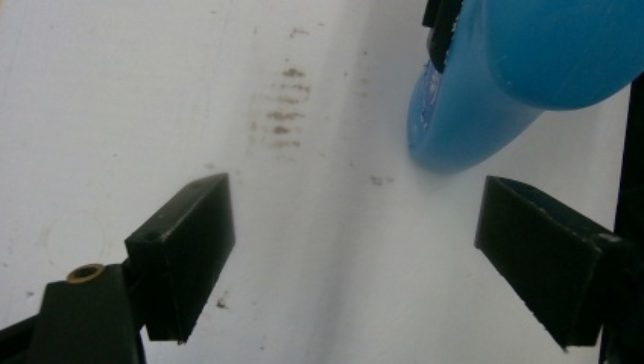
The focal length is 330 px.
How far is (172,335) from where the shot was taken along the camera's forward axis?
75 mm

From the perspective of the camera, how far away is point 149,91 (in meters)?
0.262

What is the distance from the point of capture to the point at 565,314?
0.230ft

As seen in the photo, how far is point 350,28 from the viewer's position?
0.825 feet

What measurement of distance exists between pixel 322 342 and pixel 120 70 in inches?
10.38

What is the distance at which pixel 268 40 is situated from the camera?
0.842ft

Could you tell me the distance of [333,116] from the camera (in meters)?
0.246

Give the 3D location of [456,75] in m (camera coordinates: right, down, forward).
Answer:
(0.054, -0.043, 0.132)

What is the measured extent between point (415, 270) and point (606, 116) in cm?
17.2

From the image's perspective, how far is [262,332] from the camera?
23.6cm

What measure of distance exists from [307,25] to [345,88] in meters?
0.060

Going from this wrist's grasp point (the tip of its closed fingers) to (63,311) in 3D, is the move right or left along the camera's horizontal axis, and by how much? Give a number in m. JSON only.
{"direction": "left", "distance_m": 0.055}

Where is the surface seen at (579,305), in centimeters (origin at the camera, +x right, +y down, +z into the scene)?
(5.3, 2.5, 6.7)

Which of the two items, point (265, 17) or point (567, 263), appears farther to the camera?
point (265, 17)

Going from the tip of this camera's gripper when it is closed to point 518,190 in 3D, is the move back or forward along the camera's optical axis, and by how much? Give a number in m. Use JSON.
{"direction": "back", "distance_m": 0.026}

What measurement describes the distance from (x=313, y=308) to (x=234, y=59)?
0.648 ft

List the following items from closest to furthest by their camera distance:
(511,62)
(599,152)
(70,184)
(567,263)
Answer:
1. (567,263)
2. (511,62)
3. (599,152)
4. (70,184)

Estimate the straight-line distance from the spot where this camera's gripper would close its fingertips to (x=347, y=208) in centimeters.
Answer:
12.6

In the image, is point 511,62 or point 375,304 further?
point 375,304

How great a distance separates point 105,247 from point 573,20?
0.300 metres

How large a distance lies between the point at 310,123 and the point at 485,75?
14.9cm

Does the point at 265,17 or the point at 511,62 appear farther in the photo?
the point at 265,17

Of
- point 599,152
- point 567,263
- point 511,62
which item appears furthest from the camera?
point 599,152

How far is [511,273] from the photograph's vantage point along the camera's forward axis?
8.7 cm

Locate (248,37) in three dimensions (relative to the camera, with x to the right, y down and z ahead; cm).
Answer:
(-5.8, -11.4, 25.8)

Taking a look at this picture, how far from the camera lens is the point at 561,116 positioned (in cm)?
23.1

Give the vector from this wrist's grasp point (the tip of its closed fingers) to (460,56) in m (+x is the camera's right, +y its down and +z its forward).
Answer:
(0.043, -0.055, 0.011)
